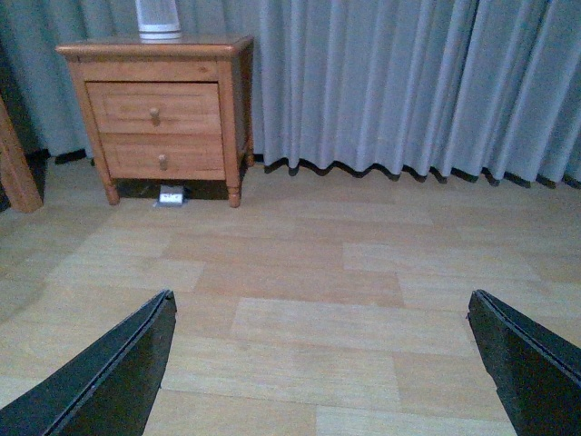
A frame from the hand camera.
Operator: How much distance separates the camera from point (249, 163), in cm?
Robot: Around 149.7 centimetres.
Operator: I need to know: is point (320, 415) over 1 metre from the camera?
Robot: No.
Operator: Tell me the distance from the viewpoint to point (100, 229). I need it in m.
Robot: Around 1.124 metres.
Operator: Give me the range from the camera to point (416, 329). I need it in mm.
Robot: Around 800 millimetres.
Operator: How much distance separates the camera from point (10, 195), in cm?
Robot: Around 118.5 centimetres.
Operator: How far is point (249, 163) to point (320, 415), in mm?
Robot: Around 1068 millimetres.
